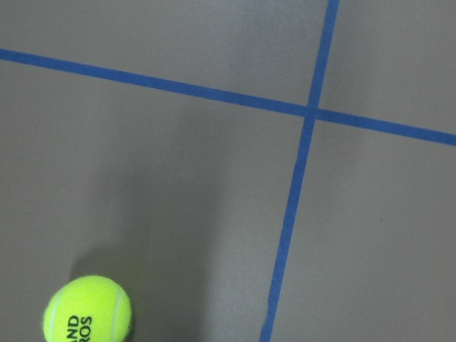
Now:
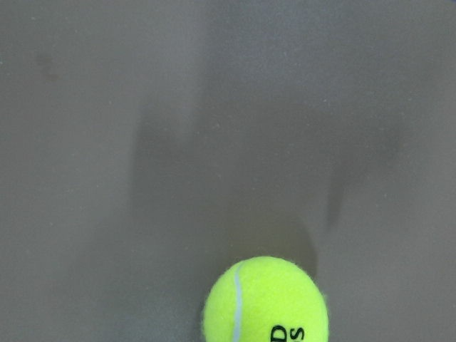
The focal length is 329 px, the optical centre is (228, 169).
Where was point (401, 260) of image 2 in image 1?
[198, 275]
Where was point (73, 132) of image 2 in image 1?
out of view
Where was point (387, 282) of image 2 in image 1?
[191, 292]
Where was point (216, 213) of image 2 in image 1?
[71, 250]
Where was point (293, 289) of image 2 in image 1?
[92, 294]
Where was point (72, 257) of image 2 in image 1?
out of view
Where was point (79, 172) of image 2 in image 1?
out of view
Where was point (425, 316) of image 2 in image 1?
[221, 316]
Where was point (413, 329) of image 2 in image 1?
[214, 326]
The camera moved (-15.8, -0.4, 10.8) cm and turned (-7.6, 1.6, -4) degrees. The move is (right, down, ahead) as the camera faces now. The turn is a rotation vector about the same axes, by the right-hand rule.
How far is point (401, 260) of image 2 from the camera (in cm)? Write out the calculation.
Same point in image 1: (198, 275)
Lens distortion: small
With the camera's turn undone = (198, 275) rotated by (7.6, -1.6, 4) degrees = (184, 226)
Disparity in x = 184 - 401 = -217 px
Pixels from centre = 184 - 228 = -44 px
Depth = (focal length · move right - pixels from centre · move ahead) / disparity = (329 · (-15.8) - (-44) · 10.8) / (-217) = (-5198.2 - (-475.2)) / (-217) = -4723 / (-217) = 21.8 cm
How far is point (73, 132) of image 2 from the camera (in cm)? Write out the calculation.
Same point in image 1: out of view, so can't triangulate
Depth by eye ≈ 20.7 cm
